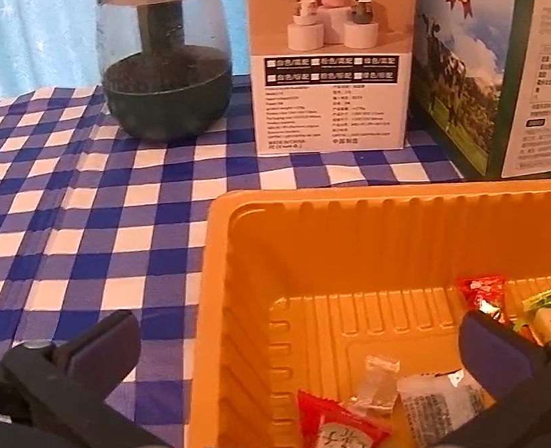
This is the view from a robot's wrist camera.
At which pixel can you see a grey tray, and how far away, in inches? I can't find the grey tray in this picture.
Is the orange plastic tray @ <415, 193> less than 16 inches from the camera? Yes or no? Yes
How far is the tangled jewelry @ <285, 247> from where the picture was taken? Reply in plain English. I can't tell, because I don't see any tangled jewelry.
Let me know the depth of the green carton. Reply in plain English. That's 12.1 inches.
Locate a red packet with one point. <338, 430>
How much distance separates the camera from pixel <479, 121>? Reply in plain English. I'd estimate 14.3 inches.
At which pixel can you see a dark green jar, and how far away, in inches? <164, 51>, 16.6 inches
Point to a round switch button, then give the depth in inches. The camera can't see the round switch button from here.
